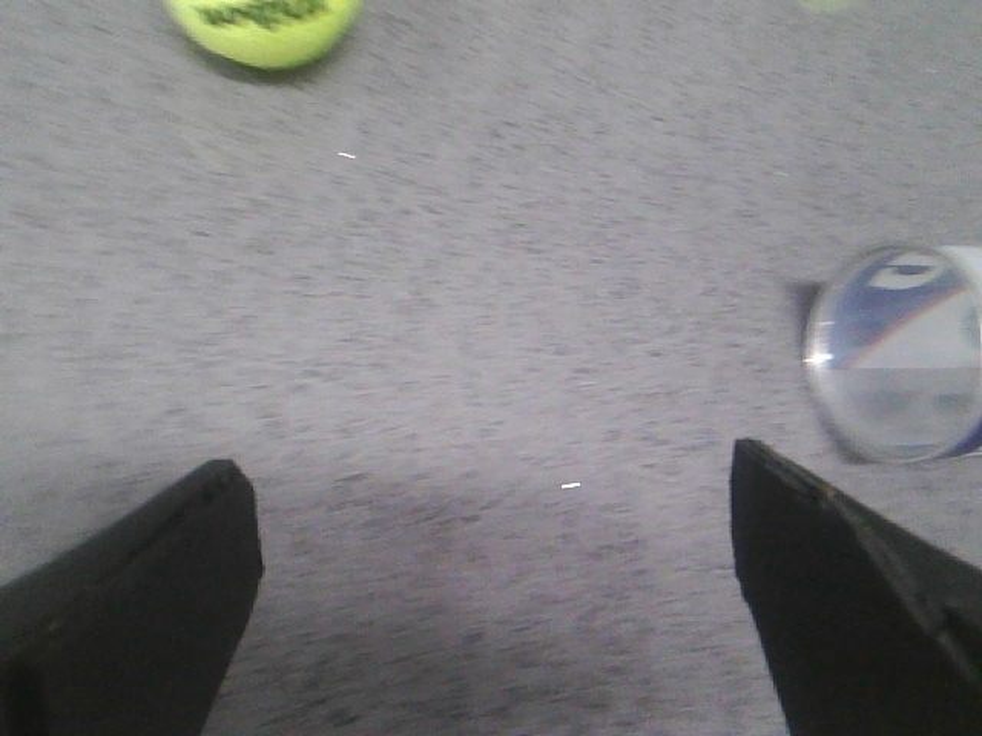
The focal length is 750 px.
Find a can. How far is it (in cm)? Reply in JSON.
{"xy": [895, 325], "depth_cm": 26.4}
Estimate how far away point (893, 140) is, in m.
0.37
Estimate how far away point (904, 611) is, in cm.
7.2
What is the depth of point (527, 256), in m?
0.28
